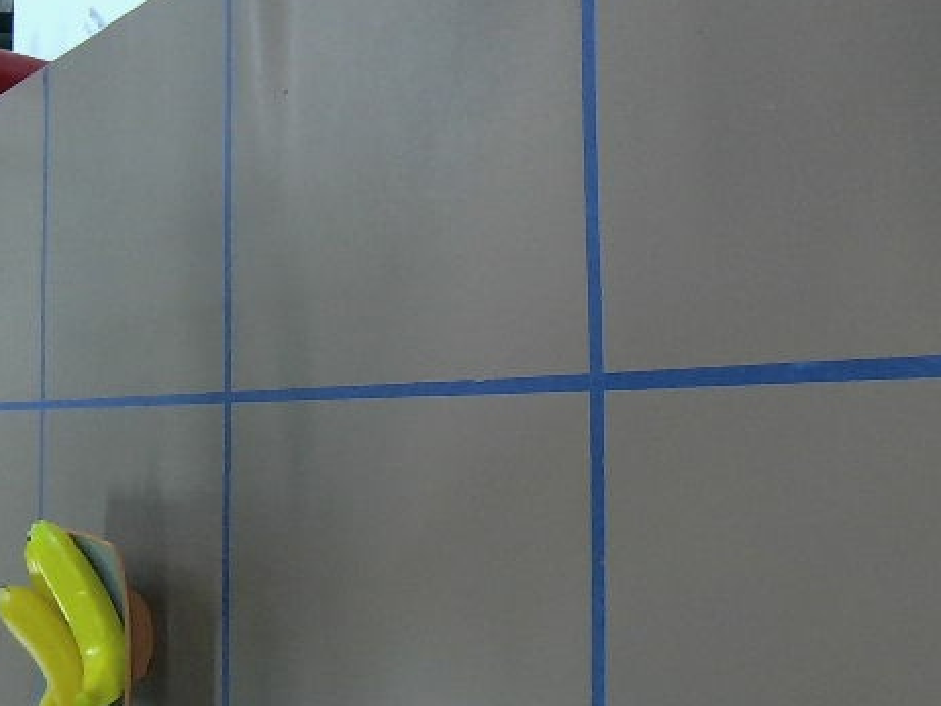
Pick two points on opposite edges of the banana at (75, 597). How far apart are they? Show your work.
True span ≈ 15.5 cm
Opposite edges: (44, 521), (116, 699)
Apparent span = sqrt((116 - 44)^2 + (699 - 521)^2) = 192 px
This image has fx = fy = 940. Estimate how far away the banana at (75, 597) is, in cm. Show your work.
Depth = focal length * true span / apparent span = 940 * 15.5 / 192 = 75.9 cm
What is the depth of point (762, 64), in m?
0.462
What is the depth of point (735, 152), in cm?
47.0
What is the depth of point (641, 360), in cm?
51.1
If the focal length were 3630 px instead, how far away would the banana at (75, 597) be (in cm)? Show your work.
Depth = focal length * true span / apparent span = 3630 * 15.5 / 192 = 293.0 cm
